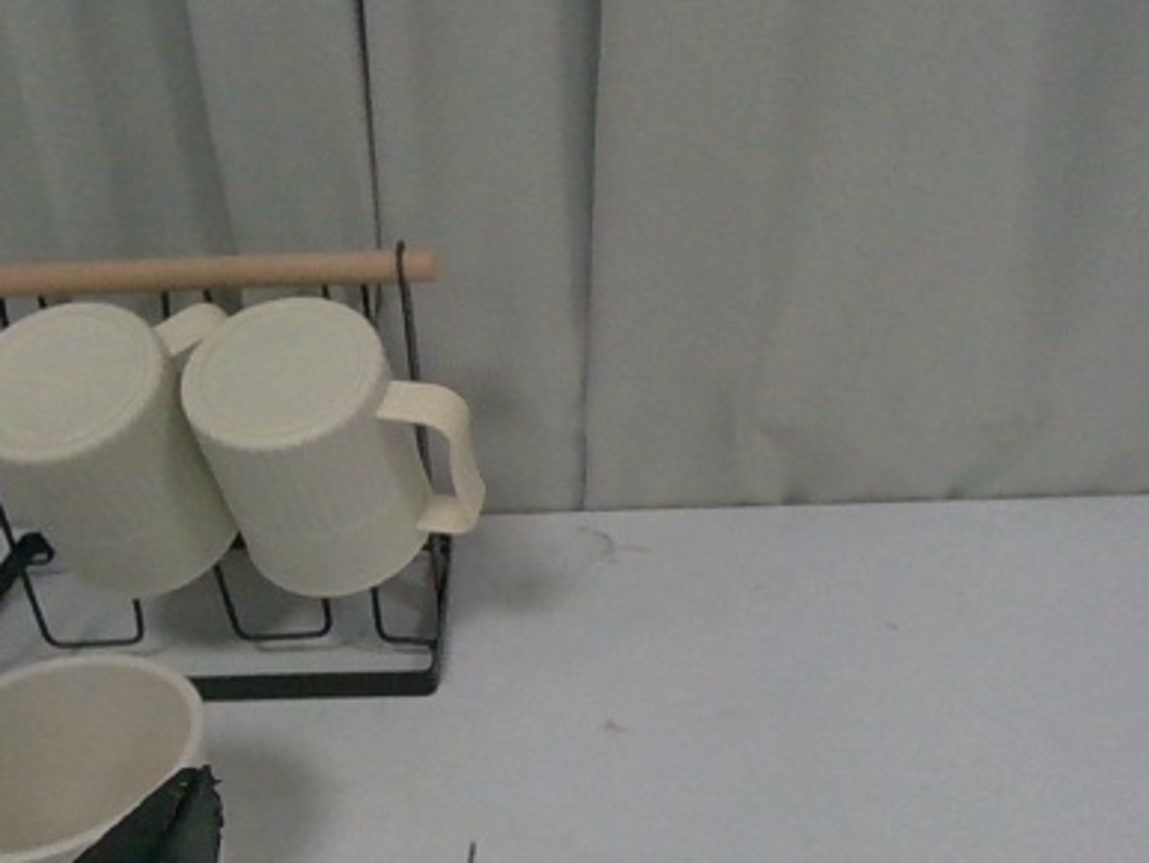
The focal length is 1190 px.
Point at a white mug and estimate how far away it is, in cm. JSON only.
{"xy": [13, 778], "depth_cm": 39.2}
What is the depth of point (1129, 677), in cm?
51.5
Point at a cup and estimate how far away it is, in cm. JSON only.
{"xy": [305, 421], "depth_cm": 41.5}
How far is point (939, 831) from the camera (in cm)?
44.1
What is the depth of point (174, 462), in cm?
43.7
